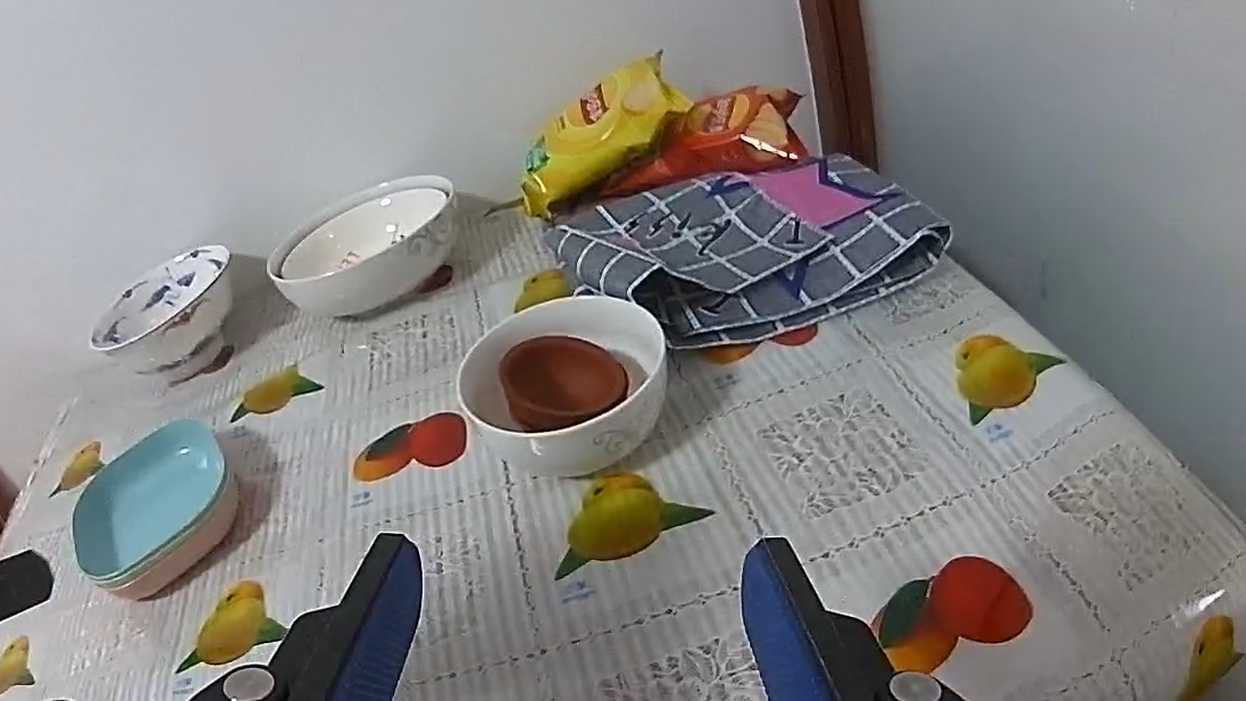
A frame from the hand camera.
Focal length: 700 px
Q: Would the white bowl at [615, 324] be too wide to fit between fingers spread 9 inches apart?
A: no
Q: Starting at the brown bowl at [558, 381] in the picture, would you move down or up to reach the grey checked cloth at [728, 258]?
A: up
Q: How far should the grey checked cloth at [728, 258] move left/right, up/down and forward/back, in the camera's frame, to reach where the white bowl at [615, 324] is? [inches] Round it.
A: 3 inches left, 2 inches down, 3 inches back
